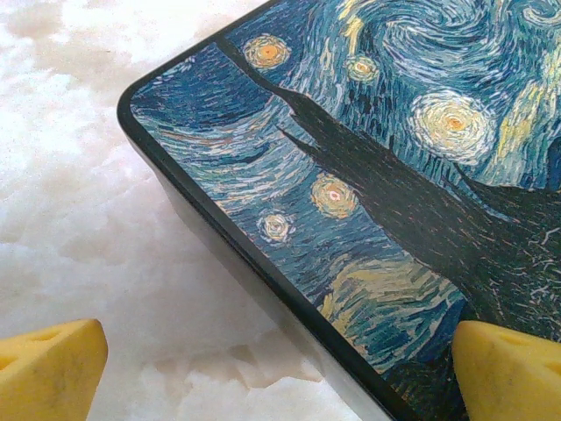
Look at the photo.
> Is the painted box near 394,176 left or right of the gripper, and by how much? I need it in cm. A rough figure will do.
I'd say 4 centimeters to the right.
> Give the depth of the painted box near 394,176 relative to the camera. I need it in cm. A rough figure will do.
The painted box near 394,176 sits about 11 centimeters away.
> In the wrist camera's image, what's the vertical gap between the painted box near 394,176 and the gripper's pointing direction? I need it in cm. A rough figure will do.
Estimate: 3 centimeters up.
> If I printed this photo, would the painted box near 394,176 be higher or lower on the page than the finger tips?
In the photo, the painted box near 394,176 appears higher than the finger tips.
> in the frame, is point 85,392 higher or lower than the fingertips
In the frame, point 85,392 appears lower than the fingertips.
